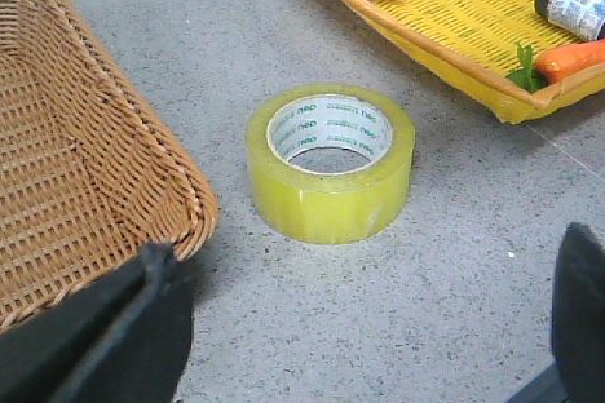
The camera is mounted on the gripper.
What depth does the camera see the yellow basket at [460, 27] at? Roughly is fine. -> 60 cm
the tape at [326, 208], width
Roughly is fine. -> 10 cm
Give an estimate of the distance between the brown wicker basket at [84, 178] and the small jar at [573, 4]. Roughly is fine. -> 42 cm
